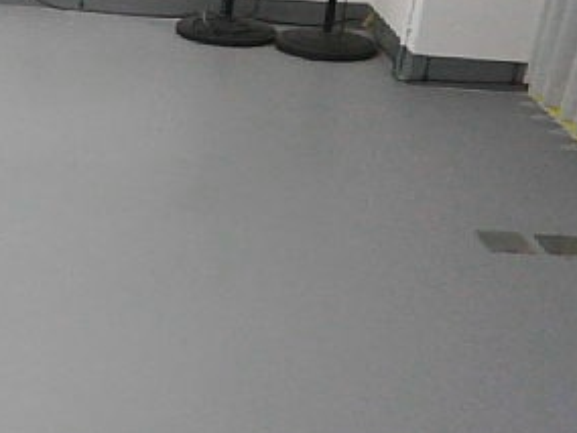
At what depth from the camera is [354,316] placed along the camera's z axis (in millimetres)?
1999

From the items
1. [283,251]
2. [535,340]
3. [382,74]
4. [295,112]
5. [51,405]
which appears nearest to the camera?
[51,405]

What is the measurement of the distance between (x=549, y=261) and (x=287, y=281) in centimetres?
62.1

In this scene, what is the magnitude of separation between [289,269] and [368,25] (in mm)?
2042

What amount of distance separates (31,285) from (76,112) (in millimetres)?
1056

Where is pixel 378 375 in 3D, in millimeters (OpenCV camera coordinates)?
(159, 282, 1808)

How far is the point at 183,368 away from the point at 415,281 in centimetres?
62.5

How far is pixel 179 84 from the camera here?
10.701 ft

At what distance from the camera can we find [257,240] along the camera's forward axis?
225.6cm

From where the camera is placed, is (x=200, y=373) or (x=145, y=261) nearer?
(x=200, y=373)

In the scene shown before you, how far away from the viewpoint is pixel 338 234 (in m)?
2.338

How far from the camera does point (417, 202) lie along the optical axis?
256.3 centimetres

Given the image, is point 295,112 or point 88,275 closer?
point 88,275

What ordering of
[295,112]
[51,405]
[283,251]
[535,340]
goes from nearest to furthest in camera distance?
[51,405], [535,340], [283,251], [295,112]

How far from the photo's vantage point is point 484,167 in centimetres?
283.3

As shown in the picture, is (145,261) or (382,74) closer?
(145,261)

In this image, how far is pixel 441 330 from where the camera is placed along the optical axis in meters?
1.989

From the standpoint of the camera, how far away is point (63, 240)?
2.144m

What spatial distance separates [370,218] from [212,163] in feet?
1.550

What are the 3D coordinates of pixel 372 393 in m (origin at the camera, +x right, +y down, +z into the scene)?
(0.144, 0.305, 1.751)

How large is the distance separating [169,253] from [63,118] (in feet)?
2.843

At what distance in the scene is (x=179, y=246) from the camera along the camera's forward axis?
2190 millimetres

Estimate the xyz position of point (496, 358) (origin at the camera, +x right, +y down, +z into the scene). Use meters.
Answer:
(0.378, 0.263, 1.908)
